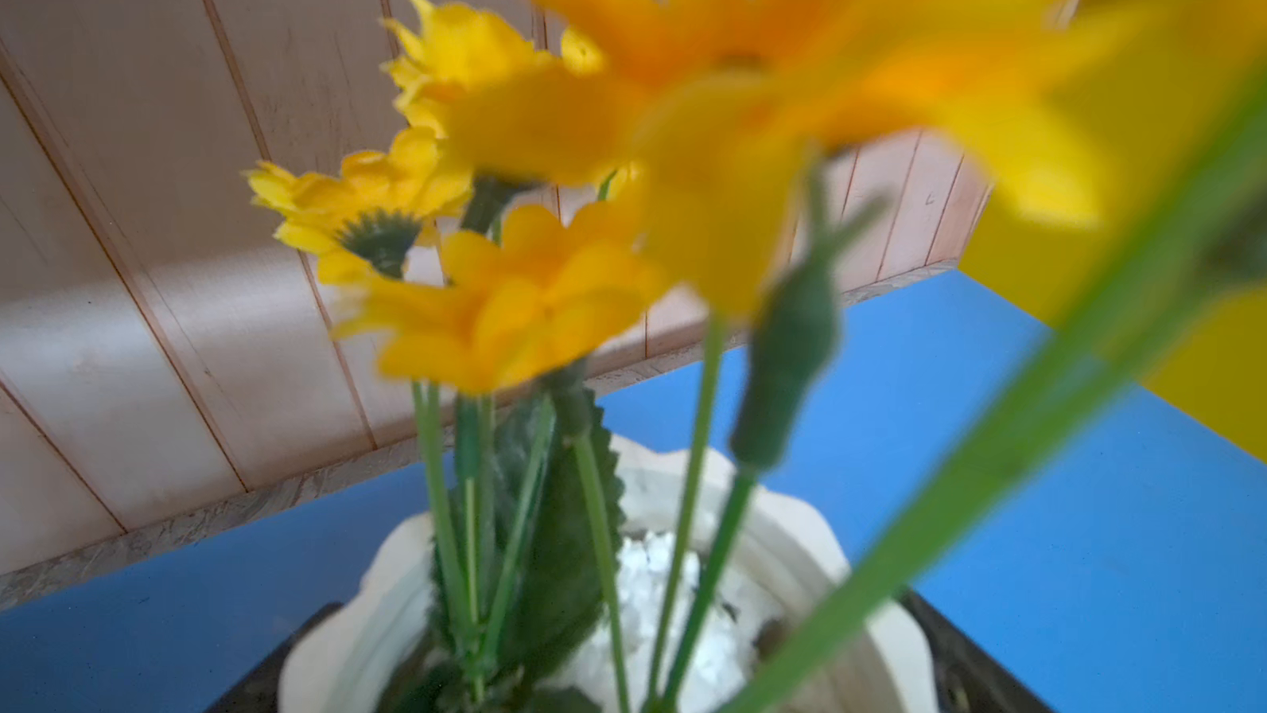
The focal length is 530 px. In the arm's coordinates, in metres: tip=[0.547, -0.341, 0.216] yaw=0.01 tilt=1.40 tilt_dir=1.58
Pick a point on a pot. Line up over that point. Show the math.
Pot: pixel (339, 669)
Going straight down, the gripper lands at: (620, 617)
Offset right in the picture: about -0.038 m
Offset up in the picture: about -0.016 m
Picture right, in the arm's axes = (cos(yaw), sin(yaw)) = (cos(0.01), sin(0.01)) = (1.000, 0.010)
Picture up, in the arm's axes = (-sin(yaw), cos(yaw)) = (-0.010, 1.000)
Move = offset right * picture right + offset up * picture up = -0.038 * (1.000, 0.010) + (-0.016) * (-0.010, 1.000) = (-0.038, -0.016) m
Goal = tip + move = (0.547, -0.341) + (-0.038, -0.016) = (0.509, -0.357) m
Length of the move = sqrt((-0.038)^2 + (-0.016)^2) = 0.041 m
Lined up before moving (within 0.02 m)? 0.041 >= 0.02, so no
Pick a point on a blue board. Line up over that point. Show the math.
Blue board: pixel (1182, 599)
Going straight down, the gripper lands at: (620, 617)
Offset right in the picture: about 0.161 m
Offset up in the picture: about 0.030 m
Picture right, in the arm's axes = (cos(yaw), sin(yaw)) = (cos(0.01), sin(0.01)) = (1.000, 0.010)
Picture up, in the arm's axes = (-sin(yaw), cos(yaw)) = (-0.010, 1.000)
Move = offset right * picture right + offset up * picture up = 0.161 * (1.000, 0.010) + 0.030 * (-0.010, 1.000) = (0.161, 0.032) m
Goal = tip + move = (0.547, -0.341) + (0.161, 0.032) = (0.708, -0.309) m
Length of the move = sqrt(0.161^2 + 0.032^2) = 0.164 m
Lined up before moving (within 0.02 m)? 0.164 >= 0.02, so no
